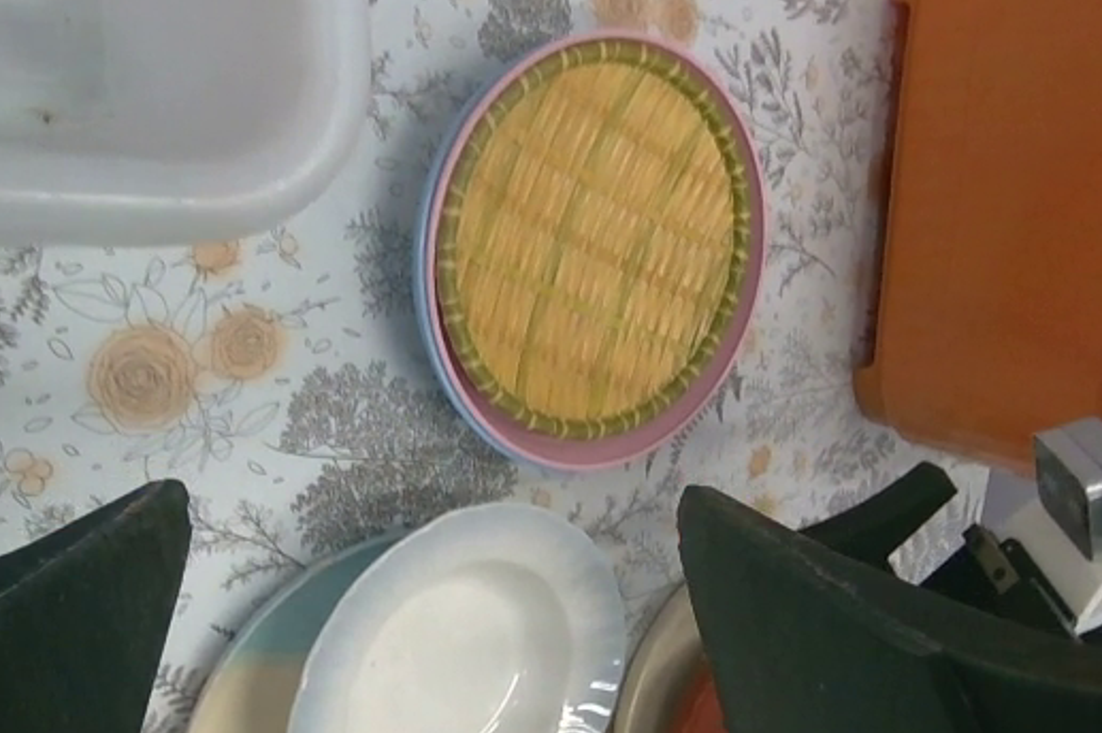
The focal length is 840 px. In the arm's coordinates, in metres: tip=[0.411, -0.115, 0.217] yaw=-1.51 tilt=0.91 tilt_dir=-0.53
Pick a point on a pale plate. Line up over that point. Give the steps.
Pale plate: pixel (666, 659)
Going straight down, the gripper lands at: (128, 375)
Offset right in the picture: about 0.302 m
Offset up in the picture: about -0.194 m
Picture right, in the arm's axes = (cos(yaw), sin(yaw)) = (cos(-1.51), sin(-1.51)) = (0.061, -0.998)
Picture up, in the arm's axes = (-sin(yaw), cos(yaw)) = (0.998, 0.061)
Move = offset right * picture right + offset up * picture up = 0.302 * (0.061, -0.998) + (-0.194) * (0.998, 0.061) = (-0.175, -0.313) m
New position = tip + move = (0.411, -0.115) + (-0.175, -0.313) = (0.236, -0.428) m
Length of the move = sqrt((-0.175)^2 + (-0.313)^2) = 0.359 m
Lined up already (within 0.02 m)? 0.359 >= 0.02, so no
